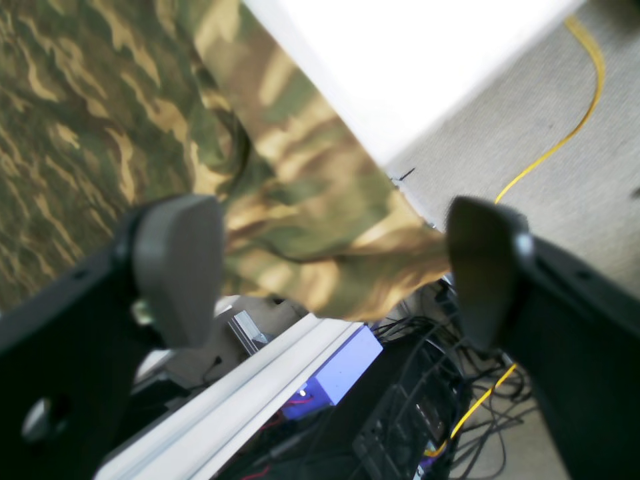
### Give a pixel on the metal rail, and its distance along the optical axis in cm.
238,401, 35.8 cm

